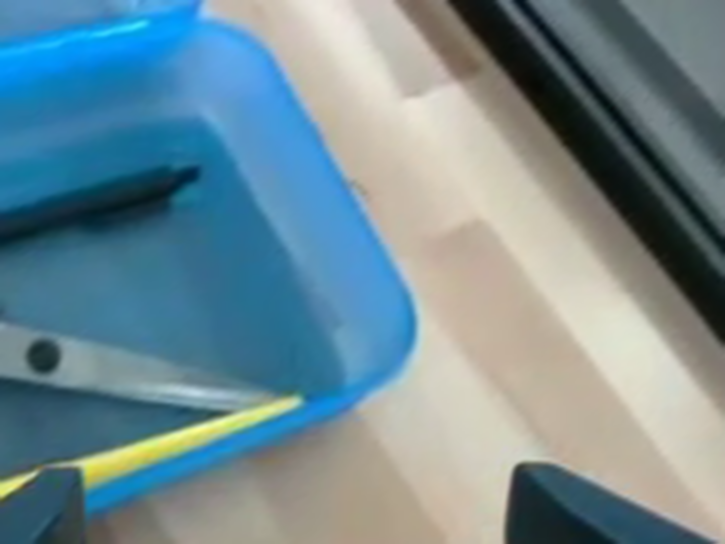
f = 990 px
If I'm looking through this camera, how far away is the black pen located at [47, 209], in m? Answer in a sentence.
The distance between the camera and the black pen located at [47, 209] comes out to 0.308 meters.
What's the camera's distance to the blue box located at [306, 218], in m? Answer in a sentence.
Relative to the camera, the blue box located at [306, 218] sits at a depth of 0.332 meters.
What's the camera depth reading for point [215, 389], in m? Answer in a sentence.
In camera coordinates, point [215, 389] has a depth of 0.297 meters.
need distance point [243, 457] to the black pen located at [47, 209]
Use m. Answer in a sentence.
The segment joining point [243, 457] and the black pen located at [47, 209] has a length of 0.100 meters.
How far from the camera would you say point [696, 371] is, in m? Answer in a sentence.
The camera sees point [696, 371] at a depth of 0.372 meters.
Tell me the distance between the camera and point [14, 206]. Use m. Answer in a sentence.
Point [14, 206] lies at roughly 0.307 meters from the camera.
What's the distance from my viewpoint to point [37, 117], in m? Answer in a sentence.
From the lens, point [37, 117] is about 0.330 meters away.
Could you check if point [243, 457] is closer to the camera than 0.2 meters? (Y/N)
N.
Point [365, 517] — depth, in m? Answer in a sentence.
Seen from the camera, point [365, 517] lies at a depth of 0.302 meters.
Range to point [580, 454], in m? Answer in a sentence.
Point [580, 454] has a depth from the camera of 0.339 meters.
